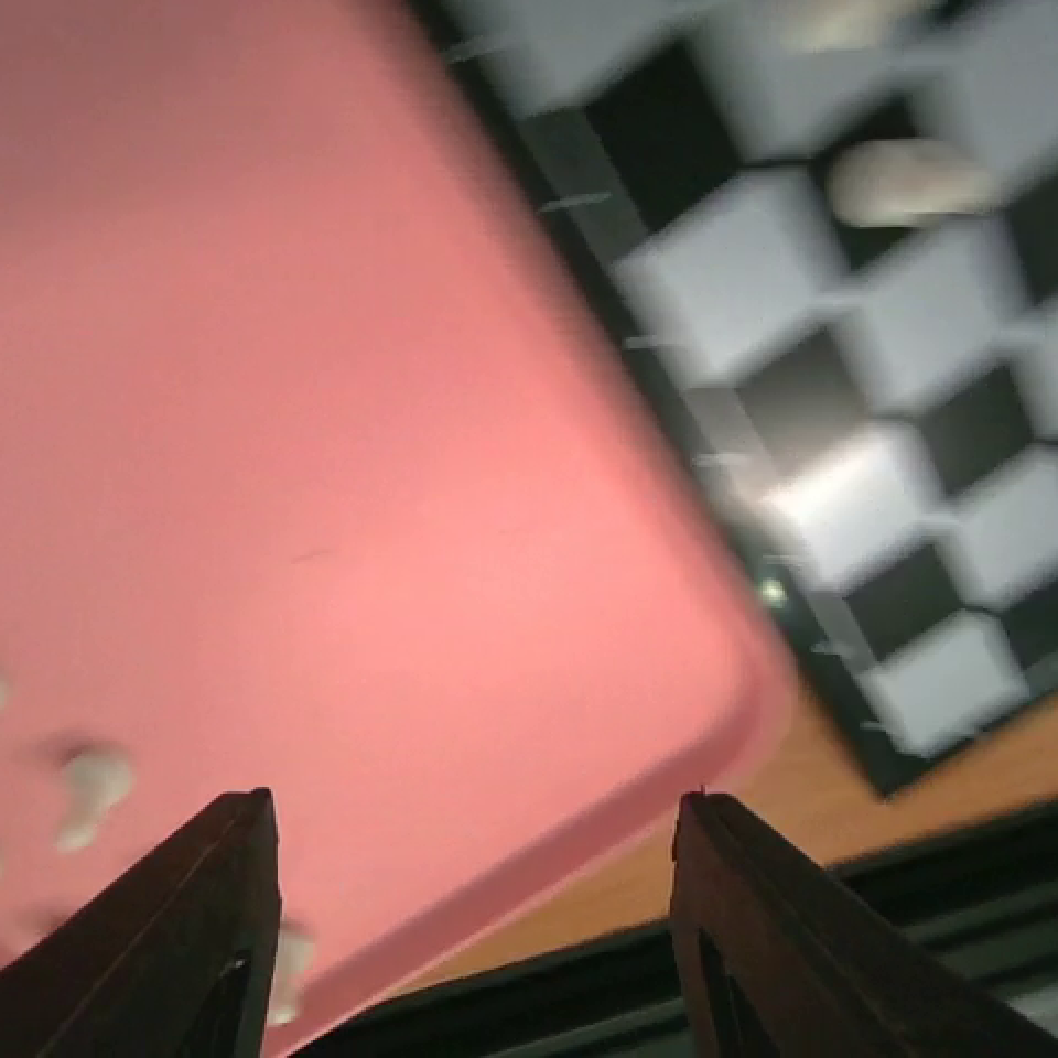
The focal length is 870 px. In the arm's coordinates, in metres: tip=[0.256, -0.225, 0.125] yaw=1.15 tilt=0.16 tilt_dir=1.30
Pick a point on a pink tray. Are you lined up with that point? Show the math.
Pink tray: pixel (203, 402)
Spot straight below the gripper: (400, 492)
Error right in the picture ≈ -0.041 m
Error up in the picture ≈ 0.022 m
Picture right, in the arm's axes = (cos(yaw), sin(yaw)) = (cos(1.15), sin(1.15)) = (0.408, 0.913)
Picture up, in the arm's axes = (-sin(yaw), cos(yaw)) = (-0.913, 0.408)
Move = error right × picture right + error up × picture up = -0.041 × (0.408, 0.913) + 0.022 × (-0.913, 0.408) = (-0.037, -0.028) m
Goal = tip + move = (0.256, -0.225) + (-0.037, -0.028) = (0.219, -0.253) m
Length of the move = √((-0.037)² + (-0.028)²) = 0.046 m
Lined up (within 0.02 m)? 0.046 ≥ 0.02, so no
